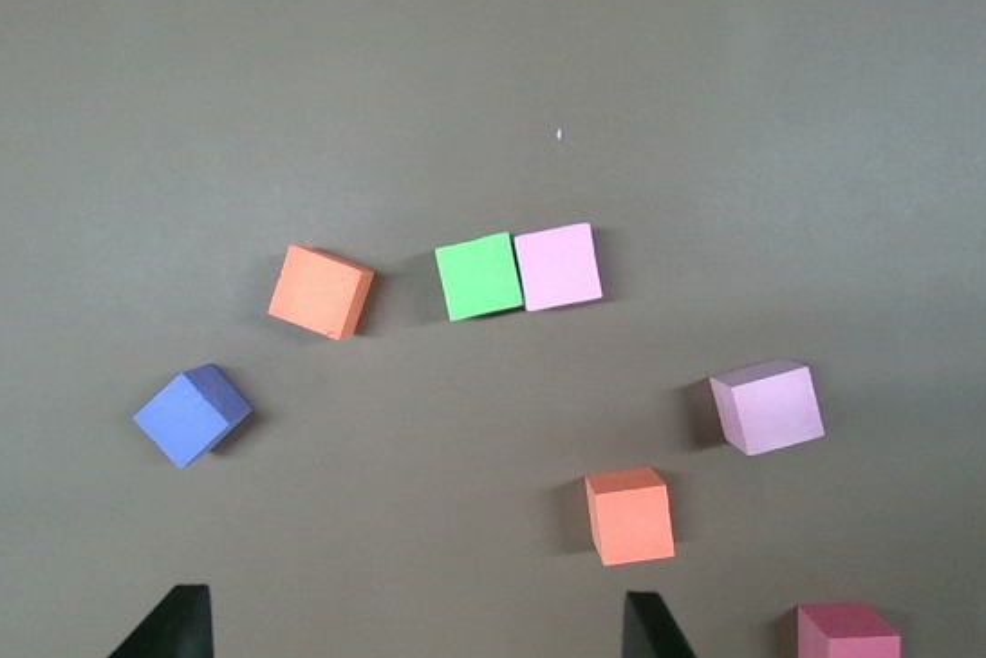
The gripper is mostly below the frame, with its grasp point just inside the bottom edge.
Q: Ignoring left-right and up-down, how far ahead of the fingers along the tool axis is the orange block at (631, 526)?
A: 16.1 in.
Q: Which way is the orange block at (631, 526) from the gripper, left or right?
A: Right.
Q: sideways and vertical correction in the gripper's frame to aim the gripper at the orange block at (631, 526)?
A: 5.9 in right, 4.3 in down.
